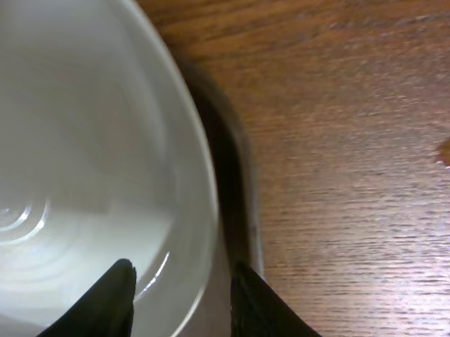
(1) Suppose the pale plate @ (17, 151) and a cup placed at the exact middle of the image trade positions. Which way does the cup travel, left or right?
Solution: left
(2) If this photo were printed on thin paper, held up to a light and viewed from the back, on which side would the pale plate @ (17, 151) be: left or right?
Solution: right
